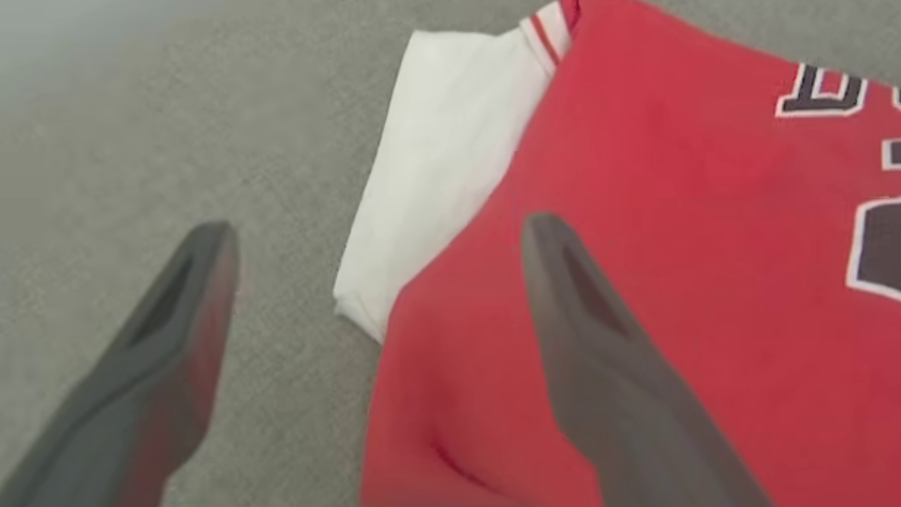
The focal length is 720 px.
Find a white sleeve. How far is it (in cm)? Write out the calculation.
Location: (475, 75)
Opposite edges: (383, 131), (495, 186)
Span in pixels = √((495 − 383)² + (186 − 131)²) = 125 px
Real span ≈ 4.6 cm
Depth = focal length × real span / span in pixels = 720 × 4.6 / 125 = 26.5 cm
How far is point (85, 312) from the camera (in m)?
0.238
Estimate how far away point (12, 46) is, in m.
0.421
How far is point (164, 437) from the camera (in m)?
0.074
